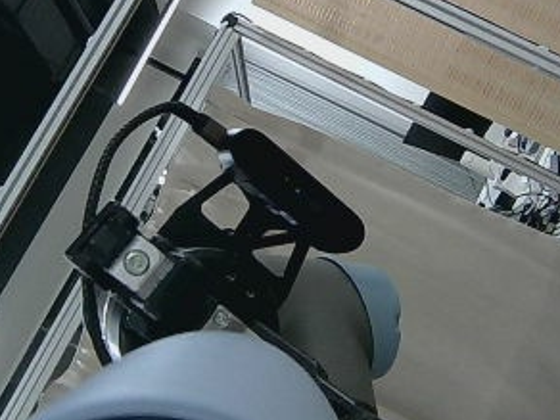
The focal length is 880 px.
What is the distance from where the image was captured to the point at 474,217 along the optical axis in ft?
6.494

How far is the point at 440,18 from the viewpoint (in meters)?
1.432

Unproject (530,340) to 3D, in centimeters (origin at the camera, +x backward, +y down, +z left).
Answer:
(-193.1, 27.7, -53.7)

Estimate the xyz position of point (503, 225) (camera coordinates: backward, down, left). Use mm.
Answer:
(-1974, 33, -496)

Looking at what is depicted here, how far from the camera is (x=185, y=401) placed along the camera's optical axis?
0.452 feet

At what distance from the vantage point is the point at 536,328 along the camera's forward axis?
1933 millimetres

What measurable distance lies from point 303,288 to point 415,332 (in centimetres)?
145.8

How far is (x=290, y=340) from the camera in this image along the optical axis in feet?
1.653

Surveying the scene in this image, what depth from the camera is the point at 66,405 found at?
0.468ft

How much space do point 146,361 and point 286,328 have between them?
34.9 cm

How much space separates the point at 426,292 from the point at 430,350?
12.1 centimetres

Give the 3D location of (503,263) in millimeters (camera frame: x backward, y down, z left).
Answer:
(-1959, 117, -490)

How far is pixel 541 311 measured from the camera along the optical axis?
6.359 feet

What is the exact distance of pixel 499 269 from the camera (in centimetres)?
195.6

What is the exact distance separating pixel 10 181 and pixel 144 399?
50.46 inches

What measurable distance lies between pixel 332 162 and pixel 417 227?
0.239 meters

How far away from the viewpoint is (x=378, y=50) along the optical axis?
6.367 feet
